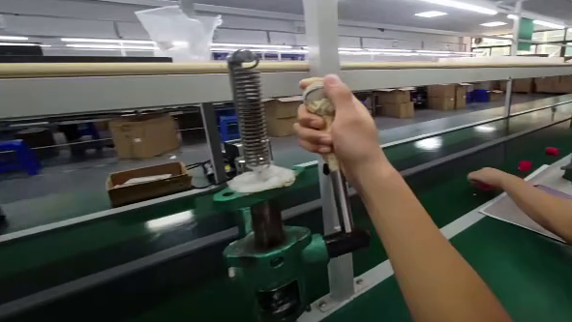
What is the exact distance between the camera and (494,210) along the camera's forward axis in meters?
0.703

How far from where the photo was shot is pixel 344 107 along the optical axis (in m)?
0.273

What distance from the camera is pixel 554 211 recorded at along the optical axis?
526 mm

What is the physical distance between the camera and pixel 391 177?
0.903 ft

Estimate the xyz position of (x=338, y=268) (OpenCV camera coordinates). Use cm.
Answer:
(9.1, 23.2, 53.1)

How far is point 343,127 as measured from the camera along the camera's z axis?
27.2 centimetres

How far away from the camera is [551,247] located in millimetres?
547

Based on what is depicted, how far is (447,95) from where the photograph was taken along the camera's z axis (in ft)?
19.643

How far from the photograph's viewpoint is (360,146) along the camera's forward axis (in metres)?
0.273

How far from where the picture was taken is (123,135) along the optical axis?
475.9cm
